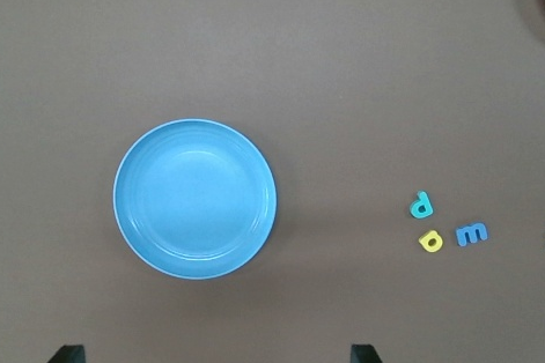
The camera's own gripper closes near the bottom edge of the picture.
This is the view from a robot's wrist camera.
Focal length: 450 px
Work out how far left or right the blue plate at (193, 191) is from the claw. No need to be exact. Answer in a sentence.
The left/right displacement of the blue plate relative to the tool tip is 2 in left.
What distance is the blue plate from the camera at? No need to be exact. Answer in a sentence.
The camera sees the blue plate at a depth of 22 in.
